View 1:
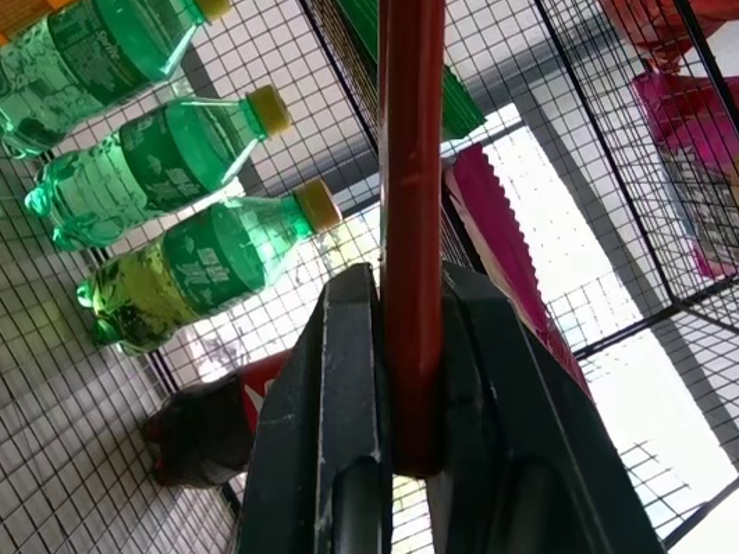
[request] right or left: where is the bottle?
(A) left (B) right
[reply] A
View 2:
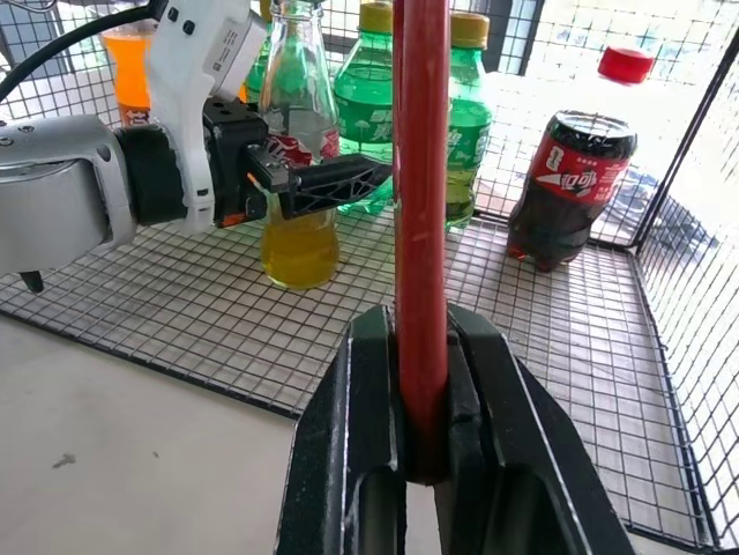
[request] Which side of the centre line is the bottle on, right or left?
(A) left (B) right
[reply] B
